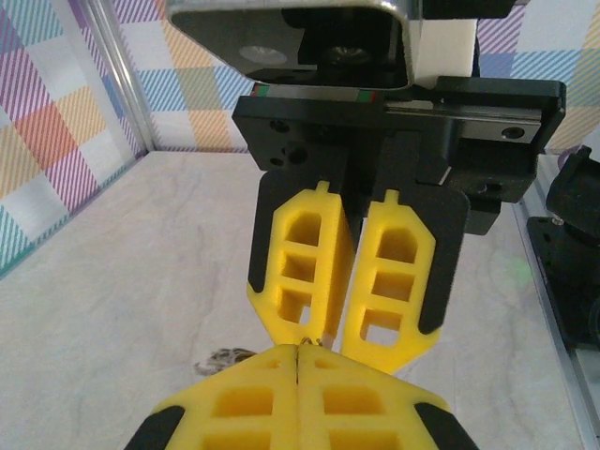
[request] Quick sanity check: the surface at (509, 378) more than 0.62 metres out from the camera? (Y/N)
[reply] N
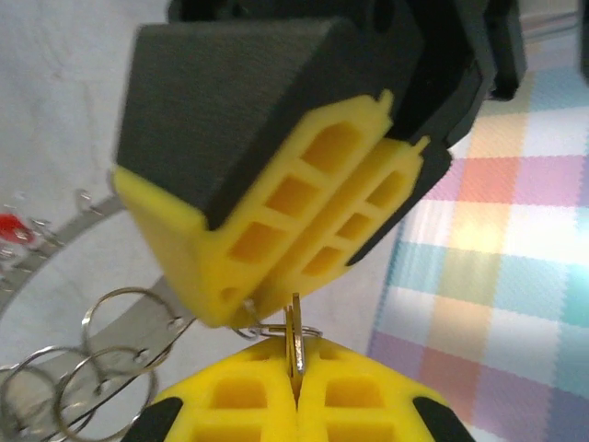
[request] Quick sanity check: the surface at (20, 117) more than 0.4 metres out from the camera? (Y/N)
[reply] N
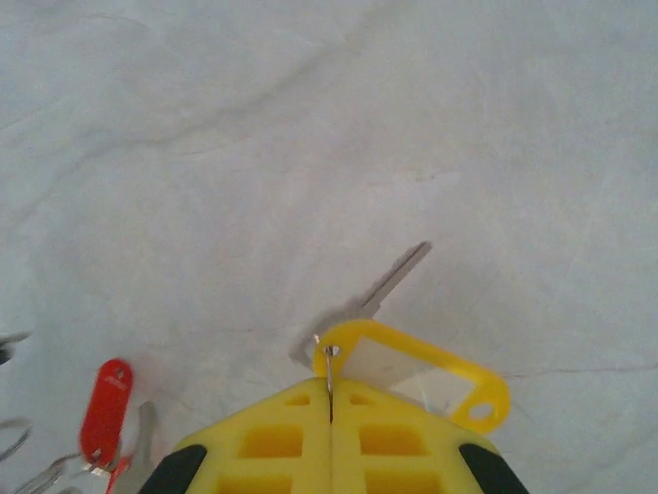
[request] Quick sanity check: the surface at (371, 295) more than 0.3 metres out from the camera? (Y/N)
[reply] N
